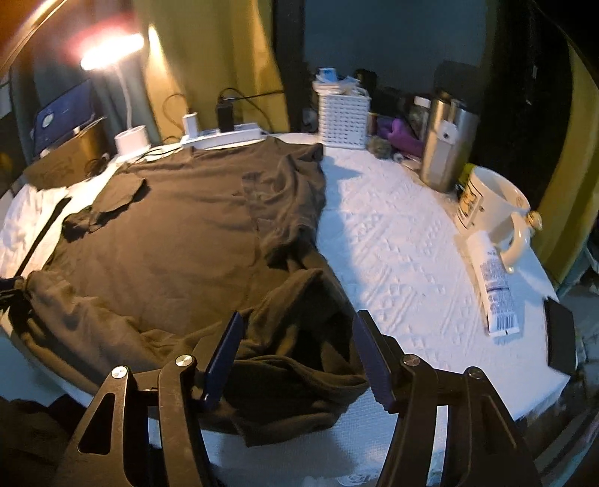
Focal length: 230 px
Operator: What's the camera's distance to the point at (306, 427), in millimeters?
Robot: 107 millimeters or so.
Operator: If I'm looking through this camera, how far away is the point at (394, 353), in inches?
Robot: The depth is 3.0 inches.
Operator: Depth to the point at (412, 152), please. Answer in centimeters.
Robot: 38.1 centimeters, roughly.
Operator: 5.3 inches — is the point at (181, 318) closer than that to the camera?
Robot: No.
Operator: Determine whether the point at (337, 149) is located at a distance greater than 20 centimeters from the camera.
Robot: Yes.
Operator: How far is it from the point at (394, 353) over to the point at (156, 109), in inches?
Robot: That's roughly 26.1 inches.
